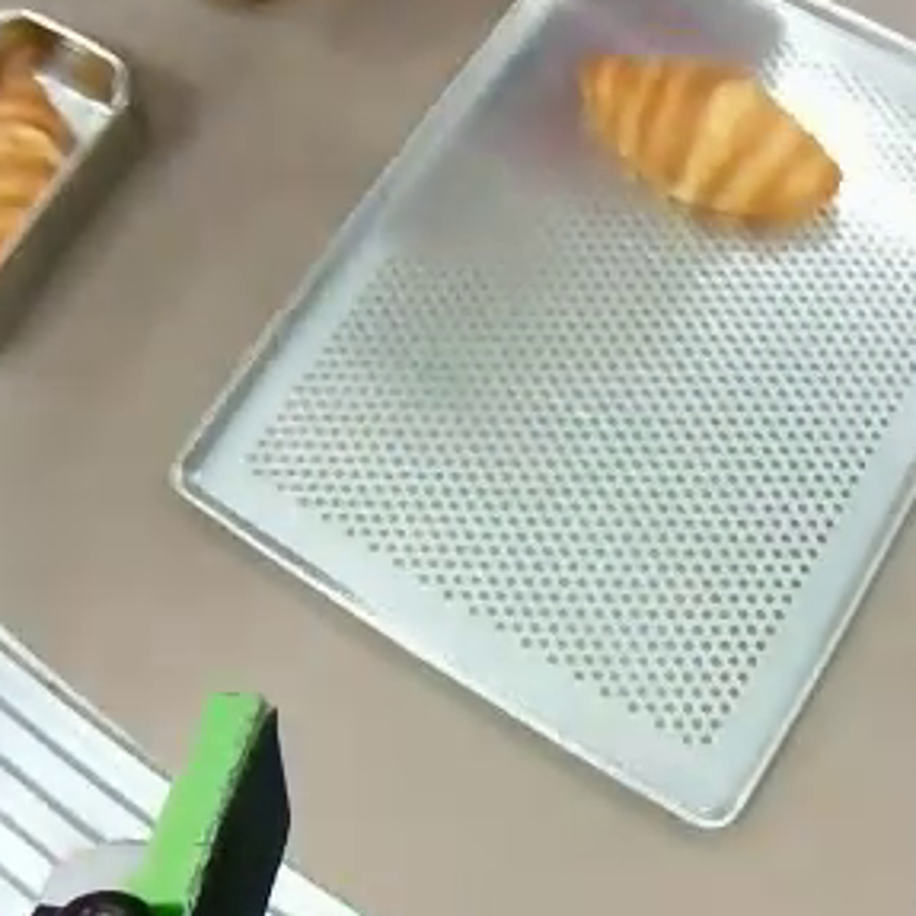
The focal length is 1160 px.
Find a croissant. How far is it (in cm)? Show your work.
Location: (697, 129)
Edge pixels: (627, 59), (787, 219)
Size in the image = sqrt((787 - 627)^2 + (219 - 59)^2) = 226 px
True size: about 11.5 cm
Depth = focal length * true size / size in the image = 1160 * 11.5 / 226 = 59.0 cm
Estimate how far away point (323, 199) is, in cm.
59.2
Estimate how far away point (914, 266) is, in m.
0.569
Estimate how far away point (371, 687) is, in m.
0.507
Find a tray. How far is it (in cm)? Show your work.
Location: (598, 442)
Edge pixels: (381, 183), (913, 493)
Size in the image = sqrt((913 - 381)^2 + (493 - 183)^2) = 616 px
True size: about 31.0 cm
Depth = focal length * true size / size in the image = 1160 * 31.0 / 616 = 58.4 cm
